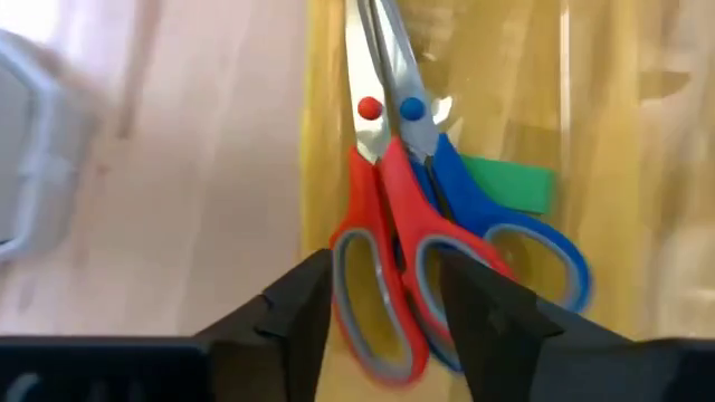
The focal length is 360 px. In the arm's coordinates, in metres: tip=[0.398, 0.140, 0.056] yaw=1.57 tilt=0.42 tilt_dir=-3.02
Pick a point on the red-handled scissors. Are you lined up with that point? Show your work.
Red-handled scissors: at (380, 223)
Spot straight below the gripper: (391, 261)
Error right in the image ≈ -0.004 m
Error up in the image ≈ 0.014 m
Image right, in the arm's axes = (cos(yaw), sin(yaw)) = (cos(1.57), sin(1.57)) = (0.001, 1.000)
Image up, in the arm's axes = (-sin(yaw), cos(yaw)) = (-1.000, 0.001)
Move = error right × image right + error up × image up = -0.004 × (0.001, 1.000) + 0.014 × (-1.000, 0.001) = (-0.014, -0.004) m
Target = tip + move = (0.398, 0.140) + (-0.014, -0.004) = (0.384, 0.136) m
Distance to move = √((-0.014)² + (-0.004)²) = 0.015 m
Lined up (within 0.02 m)? 0.015 < 0.02, so yes
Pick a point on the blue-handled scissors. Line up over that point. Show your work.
Blue-handled scissors: at (469, 195)
Spot straight below the gripper: (391, 261)
Error right in the image ≈ 0.029 m
Error up in the image ≈ 0.024 m
Image right, in the arm's axes = (cos(yaw), sin(yaw)) = (cos(1.57), sin(1.57)) = (0.001, 1.000)
Image up, in the arm's axes = (-sin(yaw), cos(yaw)) = (-1.000, 0.001)
Move = error right × image right + error up × image up = 0.029 × (0.001, 1.000) + 0.024 × (-1.000, 0.001) = (-0.024, 0.029) m
Target = tip + move = (0.398, 0.140) + (-0.024, 0.029) = (0.374, 0.169) m
Distance to move = √((-0.024)² + 0.029²) = 0.038 m
Lined up before moving (within 0.02 m)? 0.038 ≥ 0.02, so no
